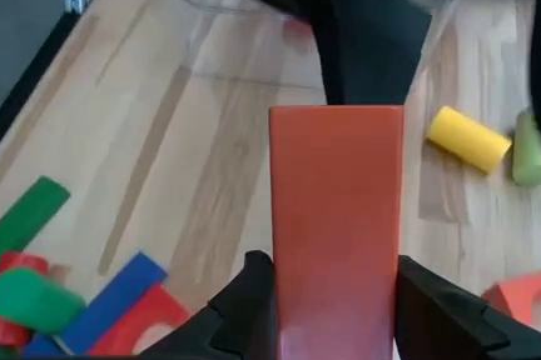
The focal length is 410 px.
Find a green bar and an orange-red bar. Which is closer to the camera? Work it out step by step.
Green bar: at (16, 229), depth ≈ 30.1 cm
Orange-red bar: at (336, 143), depth ≈ 9.0 cm
Compare the depths: 9.0 < 30.1
Answer: orange-red bar
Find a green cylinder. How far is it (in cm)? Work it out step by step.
Location: (30, 300)
Edge pixels: (23, 325), (46, 279)
Apparent size = √((46 - 23)² + (325 - 279)²) = 51 px
Physical size ≈ 2.9 cm
Distance = focal length · physical size / apparent size = 410 · 2.9 / 51 = 23.3 cm
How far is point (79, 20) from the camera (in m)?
0.428
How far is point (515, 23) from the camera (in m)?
0.414
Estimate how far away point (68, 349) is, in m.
0.262
